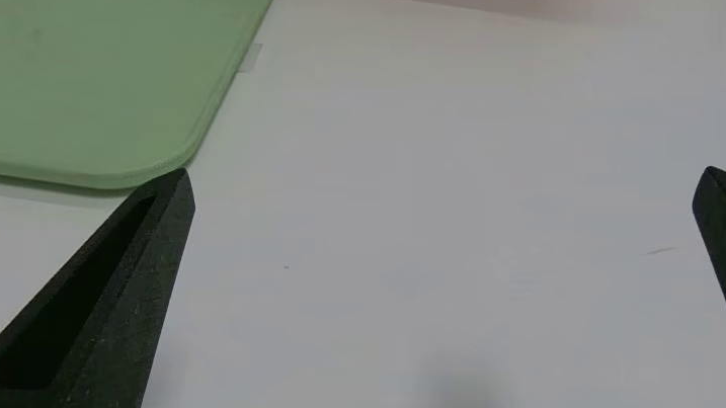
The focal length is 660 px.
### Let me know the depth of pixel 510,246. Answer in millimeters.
265

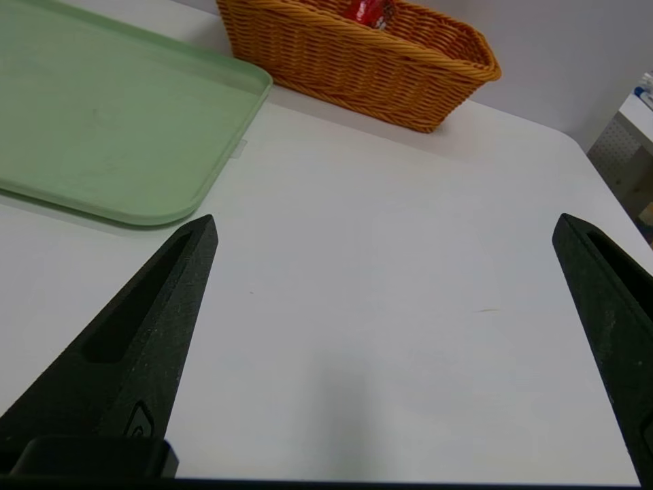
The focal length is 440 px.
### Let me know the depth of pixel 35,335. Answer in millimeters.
198

